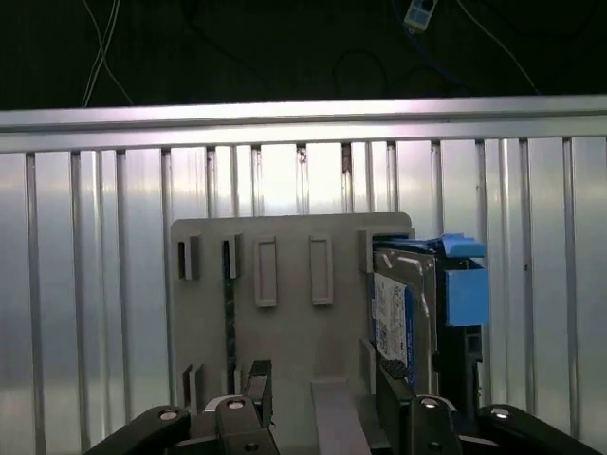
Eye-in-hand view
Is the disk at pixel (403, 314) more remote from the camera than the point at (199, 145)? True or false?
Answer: false
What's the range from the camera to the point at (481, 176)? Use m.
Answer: approximately 0.337 m
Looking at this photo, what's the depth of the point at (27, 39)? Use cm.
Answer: approximately 115.3 cm
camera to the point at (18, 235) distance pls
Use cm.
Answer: approximately 32.7 cm
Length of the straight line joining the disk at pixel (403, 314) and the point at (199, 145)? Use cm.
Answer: approximately 22.5 cm
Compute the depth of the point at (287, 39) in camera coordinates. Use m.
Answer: approximately 1.147 m
